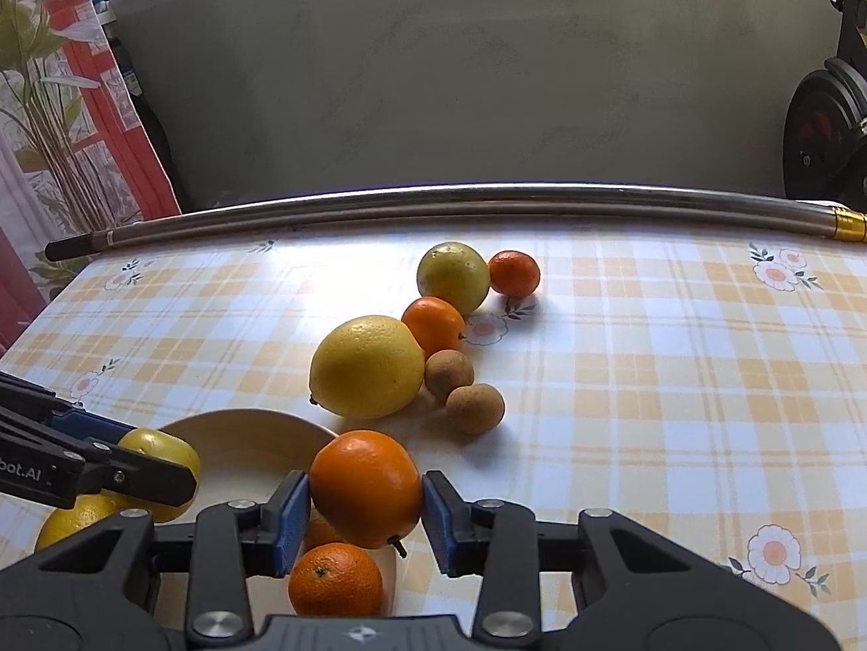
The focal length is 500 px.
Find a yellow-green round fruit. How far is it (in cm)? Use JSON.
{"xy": [367, 370], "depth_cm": 24.4}
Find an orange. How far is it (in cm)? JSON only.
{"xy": [334, 579], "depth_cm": 17.6}
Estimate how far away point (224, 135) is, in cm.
151.5
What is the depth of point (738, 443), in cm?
19.7
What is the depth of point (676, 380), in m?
0.237
